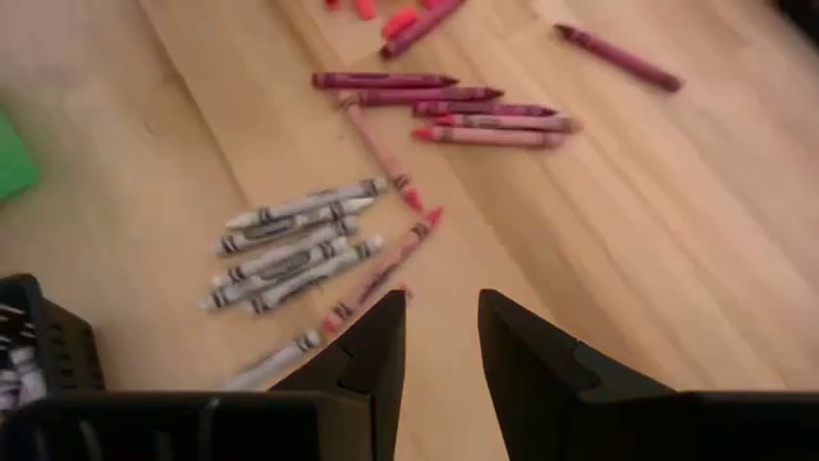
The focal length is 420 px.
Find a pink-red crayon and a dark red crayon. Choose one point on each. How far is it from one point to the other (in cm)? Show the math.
Pink-red crayon: at (595, 45), depth ≈ 27.6 cm
Dark red crayon: at (339, 81), depth ≈ 25.8 cm
Offset across the image ≈ 17.1 cm
Depth offset = 27.6 - 25.8 = 1.8 cm
Total distance = √(offset across the image² + depth offset²) = √(17.1² + 1.8²) = 17.2 cm
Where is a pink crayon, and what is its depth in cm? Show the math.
Pixel: (433, 133)
Edges: (413, 133), (563, 140)
Span in the image = √((563 - 413)² + (140 - 133)²) = 150 px
True span ≈ 9.1 cm
Depth = focal length · true span / span in the image = 420 · 9.1 / 150 = 25.5 cm
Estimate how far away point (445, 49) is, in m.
0.28
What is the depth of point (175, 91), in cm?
25.7
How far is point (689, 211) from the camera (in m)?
0.25
